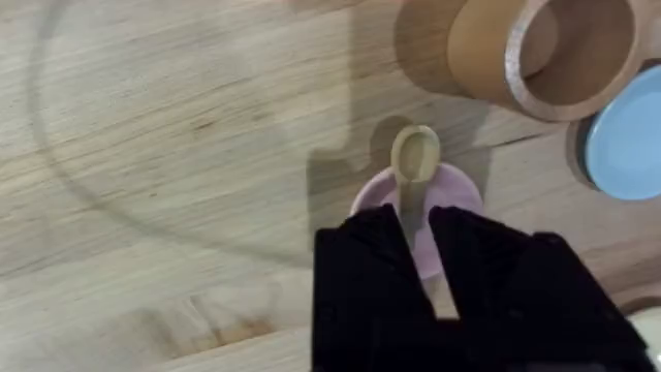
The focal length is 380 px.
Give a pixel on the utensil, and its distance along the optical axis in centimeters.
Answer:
[415,158], 19.8 centimeters

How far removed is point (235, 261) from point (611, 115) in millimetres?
231

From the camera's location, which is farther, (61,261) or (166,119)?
(61,261)

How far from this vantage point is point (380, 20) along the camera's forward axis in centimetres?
18.5

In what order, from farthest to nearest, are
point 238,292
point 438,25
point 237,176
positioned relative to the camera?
1. point 238,292
2. point 237,176
3. point 438,25

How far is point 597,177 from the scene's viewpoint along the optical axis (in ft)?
0.720

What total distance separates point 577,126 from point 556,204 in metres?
0.049

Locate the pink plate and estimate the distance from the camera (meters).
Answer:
(460, 191), 0.216 meters

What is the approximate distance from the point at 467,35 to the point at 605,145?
117 mm

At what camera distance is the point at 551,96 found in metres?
0.162

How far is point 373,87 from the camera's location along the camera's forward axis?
198 millimetres

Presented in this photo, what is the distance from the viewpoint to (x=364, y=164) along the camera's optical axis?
0.703ft

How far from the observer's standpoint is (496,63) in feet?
0.483

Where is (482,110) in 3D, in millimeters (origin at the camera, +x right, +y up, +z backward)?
(86, 44, -208)

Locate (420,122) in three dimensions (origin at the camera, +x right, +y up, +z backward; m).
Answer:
(0.051, 0.037, -0.207)

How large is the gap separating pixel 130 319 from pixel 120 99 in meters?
0.142

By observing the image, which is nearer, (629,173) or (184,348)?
(629,173)

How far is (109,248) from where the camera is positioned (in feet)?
0.727

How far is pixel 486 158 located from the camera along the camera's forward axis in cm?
21.9
